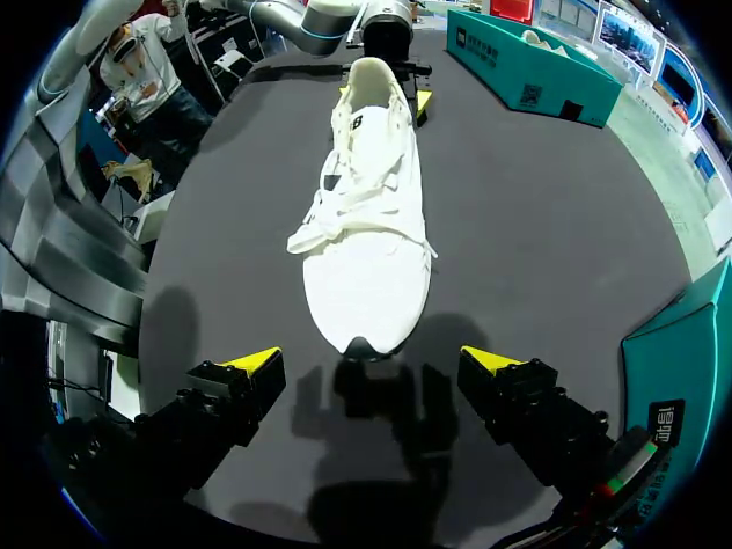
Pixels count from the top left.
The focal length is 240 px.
Question: Verify: point [280, 321] has smaller depth from the camera than point [258, 138].
(A) Yes
(B) No
Answer: A

Question: Verify: point [326, 246] has smaller depth from the camera than point [440, 194].
(A) No
(B) Yes
Answer: B

Question: Verify: point [578, 239] has smaller depth from the camera than point [284, 441].
(A) No
(B) Yes
Answer: A

